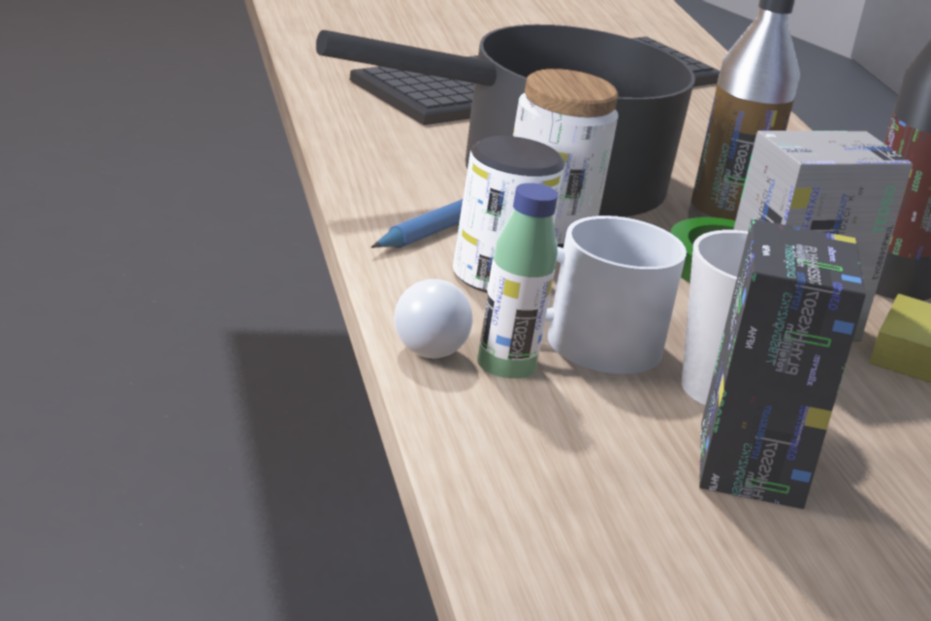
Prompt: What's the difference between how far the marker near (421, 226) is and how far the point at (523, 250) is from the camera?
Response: 0.22 metres.

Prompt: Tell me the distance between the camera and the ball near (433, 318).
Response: 1.12 metres.

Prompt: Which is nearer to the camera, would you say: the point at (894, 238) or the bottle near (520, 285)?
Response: The bottle near (520, 285).

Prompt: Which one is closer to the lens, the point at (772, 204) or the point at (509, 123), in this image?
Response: The point at (772, 204).

